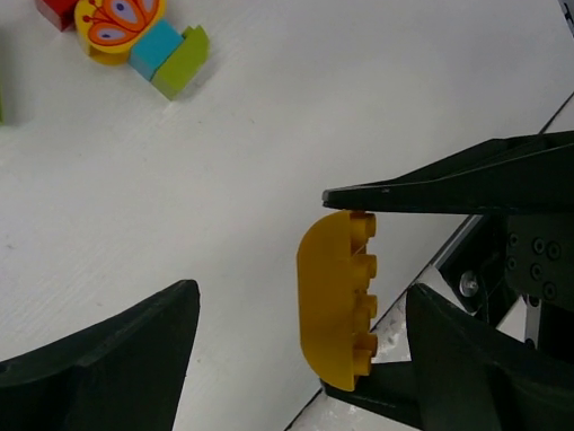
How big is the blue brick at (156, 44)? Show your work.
Real size ~ 3.7 cm
Endpoints: (136, 69), (171, 28)
Size in pixels = sqrt((171 - 136)**2 + (69 - 28)**2) = 54 px
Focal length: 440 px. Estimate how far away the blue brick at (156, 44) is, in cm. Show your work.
Depth = focal length * real size / size in pixels = 440 * 3.7 / 54 = 30.1 cm
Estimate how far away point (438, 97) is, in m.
0.44
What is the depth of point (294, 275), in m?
0.39
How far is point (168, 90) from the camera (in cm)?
31.1
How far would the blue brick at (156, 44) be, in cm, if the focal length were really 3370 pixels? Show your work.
Depth = focal length * real size / size in pixels = 3370 * 3.7 / 54 = 230.9 cm
